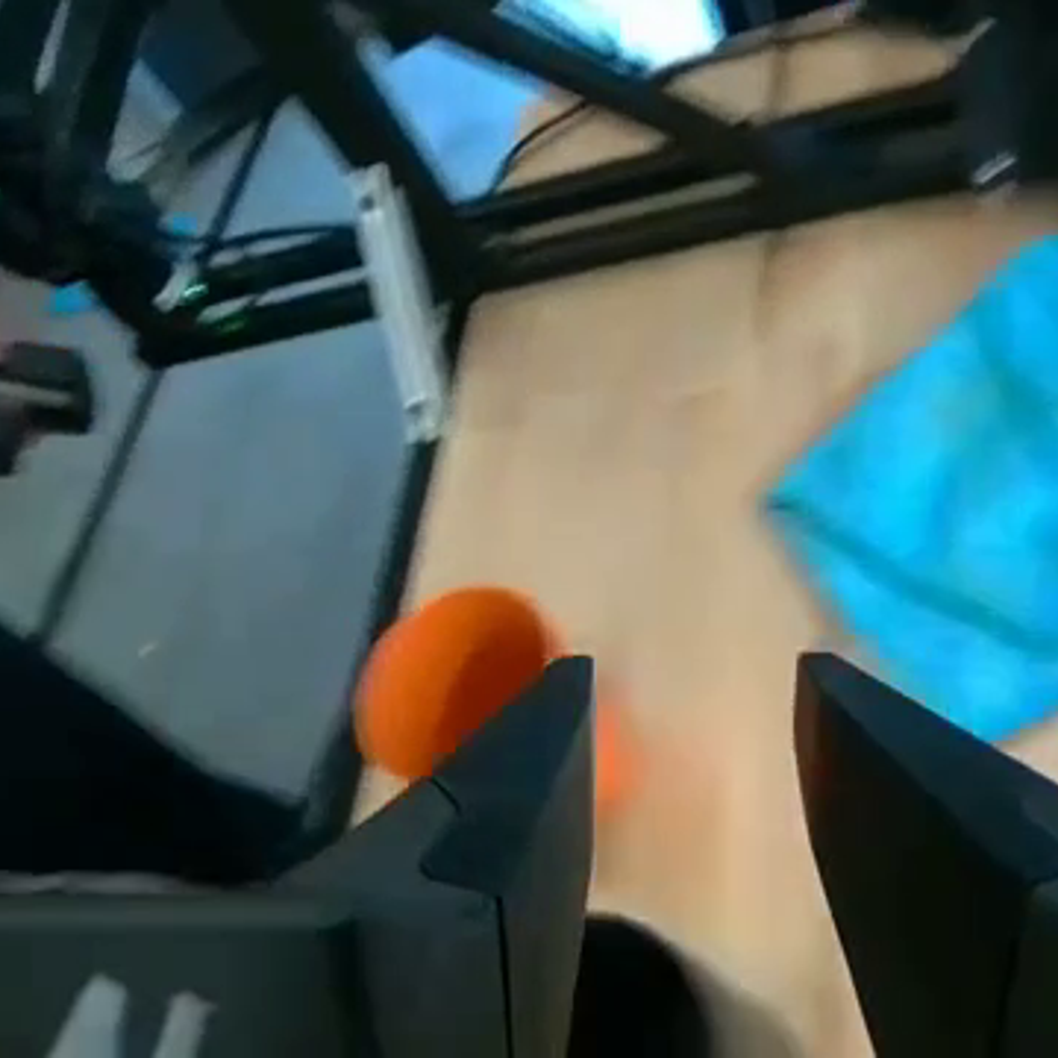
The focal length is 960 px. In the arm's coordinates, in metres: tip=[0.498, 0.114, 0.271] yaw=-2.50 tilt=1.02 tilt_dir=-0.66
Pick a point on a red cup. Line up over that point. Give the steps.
Red cup: at (465, 677)
Going straight down, the gripper lands at: (972, 1022)
Error right in the image ≈ -0.153 m
Error up in the image ≈ 0.114 m
Image right, in the arm's axes = (cos(yaw), sin(yaw)) = (cos(-2.50), sin(-2.50)) = (-0.801, -0.598)
Image up, in the arm's axes = (-sin(yaw), cos(yaw)) = (0.598, -0.801)
Move = error right × image right + error up × image up = -0.153 × (-0.801, -0.598) + 0.114 × (0.598, -0.801) = (0.191, 0.000) m
New position = tip + move = (0.498, 0.114) + (0.191, 0.000) = (0.689, 0.114) m
Distance to move = √(0.191² + 0.000²) = 0.191 m
Lined up to begin with (within 0.02 m)? 0.191 ≥ 0.02, so no
